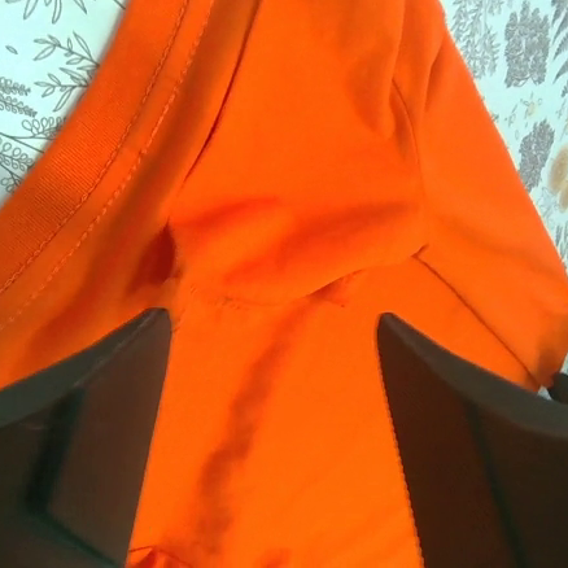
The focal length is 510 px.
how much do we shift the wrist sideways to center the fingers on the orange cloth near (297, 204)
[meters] 0.012 m to the right.
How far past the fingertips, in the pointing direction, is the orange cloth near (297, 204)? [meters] ~0.085 m.
